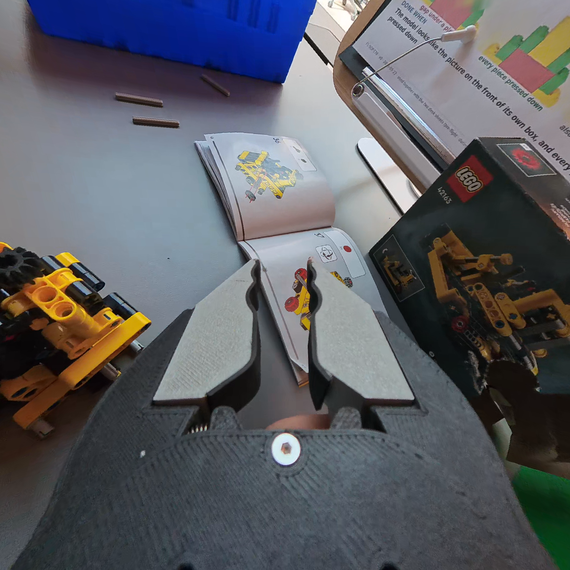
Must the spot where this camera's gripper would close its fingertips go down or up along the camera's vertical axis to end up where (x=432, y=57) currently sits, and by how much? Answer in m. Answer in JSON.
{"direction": "up", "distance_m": 0.191}

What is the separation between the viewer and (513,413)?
7.37 inches

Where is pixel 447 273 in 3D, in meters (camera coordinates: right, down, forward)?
(0.116, -0.008, 0.170)

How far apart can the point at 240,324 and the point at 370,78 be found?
0.288 meters

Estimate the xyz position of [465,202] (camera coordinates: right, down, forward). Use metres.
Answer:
(0.112, -0.051, 0.148)

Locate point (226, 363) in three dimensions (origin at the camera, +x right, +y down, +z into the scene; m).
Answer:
(-0.018, 0.024, 0.072)

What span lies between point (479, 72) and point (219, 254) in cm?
26.2

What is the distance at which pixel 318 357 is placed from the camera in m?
0.075

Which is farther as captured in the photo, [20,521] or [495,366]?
[495,366]

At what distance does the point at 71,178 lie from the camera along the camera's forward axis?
0.174m

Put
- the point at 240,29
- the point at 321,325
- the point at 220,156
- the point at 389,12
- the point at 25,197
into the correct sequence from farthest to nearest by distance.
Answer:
the point at 240,29, the point at 389,12, the point at 220,156, the point at 25,197, the point at 321,325

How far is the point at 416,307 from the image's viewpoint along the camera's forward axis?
0.202 meters

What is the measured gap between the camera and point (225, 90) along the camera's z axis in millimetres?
283

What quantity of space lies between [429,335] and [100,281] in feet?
0.751

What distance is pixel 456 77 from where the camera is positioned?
0.207 m

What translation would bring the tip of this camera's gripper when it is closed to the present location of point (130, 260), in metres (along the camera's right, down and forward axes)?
(-0.103, -0.002, 0.008)

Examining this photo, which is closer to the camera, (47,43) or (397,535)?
(397,535)

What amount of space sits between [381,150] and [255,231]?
0.267 meters

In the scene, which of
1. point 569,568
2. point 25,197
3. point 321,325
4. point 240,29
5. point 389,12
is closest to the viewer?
point 321,325

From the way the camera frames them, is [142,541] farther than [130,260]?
No

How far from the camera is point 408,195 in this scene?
0.313 metres

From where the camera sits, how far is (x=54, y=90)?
205 millimetres

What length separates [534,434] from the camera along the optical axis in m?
0.170

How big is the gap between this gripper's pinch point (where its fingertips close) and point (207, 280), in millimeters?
60

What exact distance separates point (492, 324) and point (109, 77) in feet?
1.271

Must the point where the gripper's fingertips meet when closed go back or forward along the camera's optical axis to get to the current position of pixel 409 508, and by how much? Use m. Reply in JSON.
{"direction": "back", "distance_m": 0.111}

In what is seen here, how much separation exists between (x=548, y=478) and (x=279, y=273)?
0.233 metres
